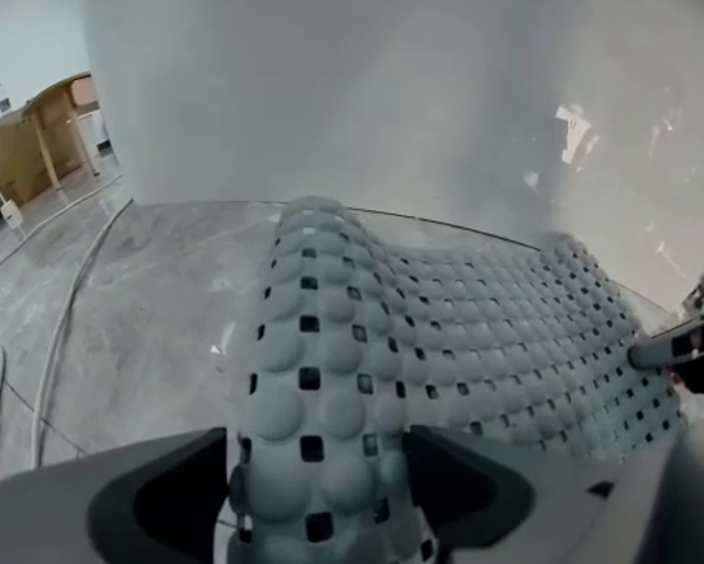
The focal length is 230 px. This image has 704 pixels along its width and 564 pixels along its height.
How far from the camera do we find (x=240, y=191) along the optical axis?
0.33 meters

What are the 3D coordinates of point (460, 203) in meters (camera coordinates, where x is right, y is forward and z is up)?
(0.163, 0.331, 0.121)

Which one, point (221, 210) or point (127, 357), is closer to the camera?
point (127, 357)

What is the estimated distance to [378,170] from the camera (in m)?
0.31

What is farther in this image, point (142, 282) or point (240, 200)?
point (240, 200)

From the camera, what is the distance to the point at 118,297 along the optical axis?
6.86 inches

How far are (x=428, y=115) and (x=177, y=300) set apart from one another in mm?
361

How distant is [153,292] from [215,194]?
0.21 m

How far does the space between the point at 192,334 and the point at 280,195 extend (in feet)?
0.81

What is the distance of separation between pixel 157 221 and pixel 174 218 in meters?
0.03

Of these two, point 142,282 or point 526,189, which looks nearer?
point 142,282

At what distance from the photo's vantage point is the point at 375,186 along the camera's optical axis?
0.33 m

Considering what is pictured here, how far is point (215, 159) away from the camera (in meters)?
0.30

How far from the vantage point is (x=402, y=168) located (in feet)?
1.01

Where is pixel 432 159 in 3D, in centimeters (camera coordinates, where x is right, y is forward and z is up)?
(11.2, 29.8, 17.0)

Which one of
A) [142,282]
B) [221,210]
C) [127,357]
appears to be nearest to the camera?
[127,357]

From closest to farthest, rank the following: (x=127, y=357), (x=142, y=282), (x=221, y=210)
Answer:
1. (x=127, y=357)
2. (x=142, y=282)
3. (x=221, y=210)

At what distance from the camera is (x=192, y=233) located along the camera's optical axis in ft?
0.85

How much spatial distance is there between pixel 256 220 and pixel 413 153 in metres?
0.23

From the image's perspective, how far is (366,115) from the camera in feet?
0.88

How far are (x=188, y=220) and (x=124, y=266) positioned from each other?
0.11m

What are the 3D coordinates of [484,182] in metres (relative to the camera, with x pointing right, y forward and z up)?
(0.193, 0.309, 0.150)

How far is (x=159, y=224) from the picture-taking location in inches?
10.77
